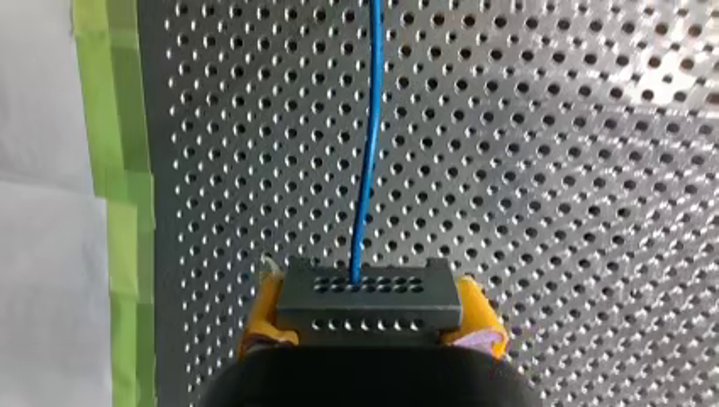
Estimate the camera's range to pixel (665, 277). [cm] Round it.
37
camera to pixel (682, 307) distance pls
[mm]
373
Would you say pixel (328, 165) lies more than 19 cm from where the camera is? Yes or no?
Yes
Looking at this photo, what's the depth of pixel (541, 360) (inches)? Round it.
16
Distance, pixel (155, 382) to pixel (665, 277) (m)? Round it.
0.43
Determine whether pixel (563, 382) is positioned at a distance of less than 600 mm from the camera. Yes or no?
Yes
